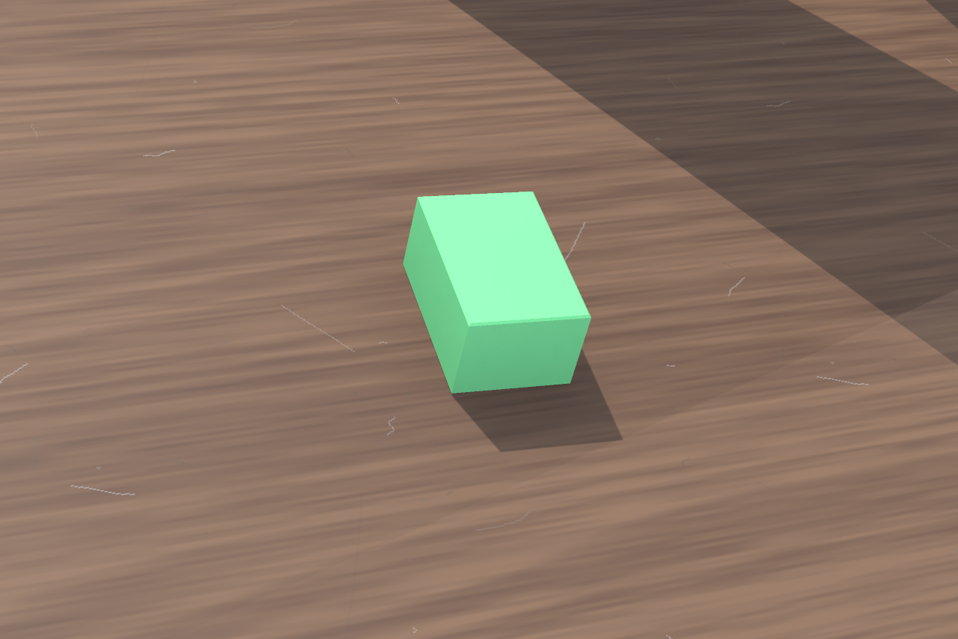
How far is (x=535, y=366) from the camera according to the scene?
1.415ft

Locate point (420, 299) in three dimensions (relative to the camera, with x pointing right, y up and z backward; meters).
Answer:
(-0.014, 0.005, -0.447)

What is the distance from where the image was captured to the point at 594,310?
461 millimetres

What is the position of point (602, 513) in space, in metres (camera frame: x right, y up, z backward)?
(0.028, -0.044, -0.412)

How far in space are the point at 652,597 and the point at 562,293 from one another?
0.076 meters

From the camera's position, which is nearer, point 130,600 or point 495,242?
point 130,600

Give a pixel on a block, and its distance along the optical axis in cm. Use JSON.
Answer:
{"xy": [495, 292], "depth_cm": 42.4}

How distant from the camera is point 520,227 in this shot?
44.2 centimetres

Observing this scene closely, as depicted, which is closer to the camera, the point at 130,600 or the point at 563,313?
the point at 130,600

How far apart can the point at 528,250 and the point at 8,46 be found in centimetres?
16.1

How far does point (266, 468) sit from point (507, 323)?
0.064 m

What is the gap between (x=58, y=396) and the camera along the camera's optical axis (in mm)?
406

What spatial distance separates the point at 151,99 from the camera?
48.8 cm

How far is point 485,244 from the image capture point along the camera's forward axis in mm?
436

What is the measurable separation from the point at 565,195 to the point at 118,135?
119mm

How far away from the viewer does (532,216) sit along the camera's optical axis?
17.57 inches

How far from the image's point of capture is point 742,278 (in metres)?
0.481

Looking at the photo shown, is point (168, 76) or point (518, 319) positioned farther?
point (168, 76)
